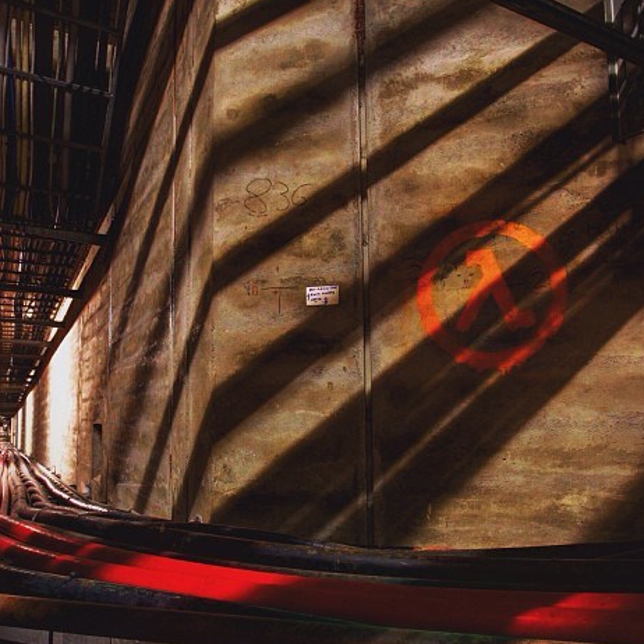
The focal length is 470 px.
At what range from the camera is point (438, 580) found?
1831 mm

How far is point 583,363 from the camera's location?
313cm

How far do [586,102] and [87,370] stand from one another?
7787 mm

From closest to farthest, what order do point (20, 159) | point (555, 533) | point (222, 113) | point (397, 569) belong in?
1. point (397, 569)
2. point (555, 533)
3. point (222, 113)
4. point (20, 159)

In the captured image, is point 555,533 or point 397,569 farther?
point 555,533

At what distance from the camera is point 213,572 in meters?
1.73

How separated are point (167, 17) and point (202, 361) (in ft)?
12.9

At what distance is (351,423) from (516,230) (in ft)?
5.88

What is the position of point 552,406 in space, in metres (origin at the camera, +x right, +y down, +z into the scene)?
(1.55, 0.57, 3.11)

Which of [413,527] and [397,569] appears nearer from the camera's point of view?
[397,569]

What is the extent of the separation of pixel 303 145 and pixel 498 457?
271cm

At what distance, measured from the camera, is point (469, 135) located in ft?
11.3

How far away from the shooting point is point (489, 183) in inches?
133

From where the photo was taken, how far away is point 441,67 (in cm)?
355

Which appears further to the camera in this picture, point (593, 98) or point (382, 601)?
point (593, 98)

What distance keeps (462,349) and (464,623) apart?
2150 millimetres

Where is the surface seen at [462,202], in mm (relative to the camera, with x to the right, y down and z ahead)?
(1010, -851, 3412)

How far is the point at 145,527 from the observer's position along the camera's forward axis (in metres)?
2.47

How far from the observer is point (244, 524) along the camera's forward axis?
3.33 meters

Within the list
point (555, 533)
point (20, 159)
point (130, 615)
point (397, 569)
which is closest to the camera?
point (130, 615)

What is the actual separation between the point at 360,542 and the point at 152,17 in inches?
245

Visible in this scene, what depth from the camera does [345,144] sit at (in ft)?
11.9

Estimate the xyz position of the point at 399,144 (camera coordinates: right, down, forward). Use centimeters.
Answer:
(57, -131, 354)
